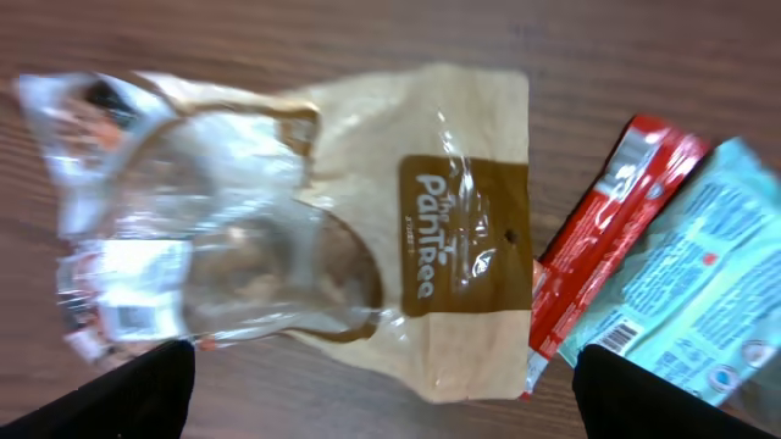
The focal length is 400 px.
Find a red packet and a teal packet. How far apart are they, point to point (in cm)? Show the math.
Red packet: pixel (604, 232), depth ≈ 18.9 cm
Teal packet: pixel (697, 281), depth ≈ 18.1 cm
Offset across the image ≈ 4.5 cm
Depth offset = 18.9 - 18.1 = 0.8 cm
Total distance = sqrt(offset across the image^2 + depth offset^2) = sqrt(4.5^2 + 0.8^2) = 4.6 cm
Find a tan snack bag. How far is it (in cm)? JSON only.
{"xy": [367, 232], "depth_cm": 17.4}
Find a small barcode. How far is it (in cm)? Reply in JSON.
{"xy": [610, 335], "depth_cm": 19.2}
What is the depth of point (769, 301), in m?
0.175
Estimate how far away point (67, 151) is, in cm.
17.9
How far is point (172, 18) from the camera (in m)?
0.195
